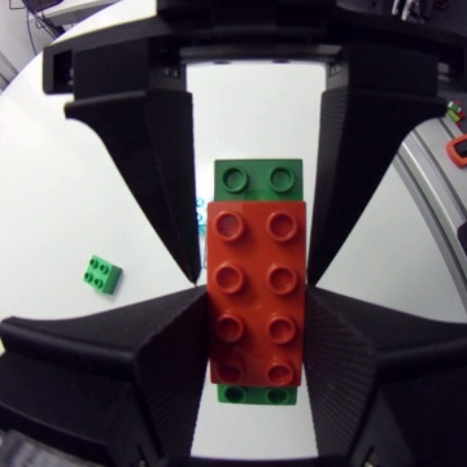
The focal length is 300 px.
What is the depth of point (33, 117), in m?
0.433
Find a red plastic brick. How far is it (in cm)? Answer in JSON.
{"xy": [254, 227], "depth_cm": 8.9}
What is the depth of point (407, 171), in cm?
26.1
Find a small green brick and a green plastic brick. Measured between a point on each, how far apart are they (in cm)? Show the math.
Small green brick: pixel (234, 395), depth ≈ 9.1 cm
Green plastic brick: pixel (251, 179), depth ≈ 10.1 cm
Offset in the image plane ≈ 7.7 cm
Depth offset = 10.1 − 9.1 = 1.0 cm
Distance = √(offset in the image plane² + depth offset²) = √(7.7² + 1.0²) = 7.8 cm
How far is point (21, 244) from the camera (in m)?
0.326
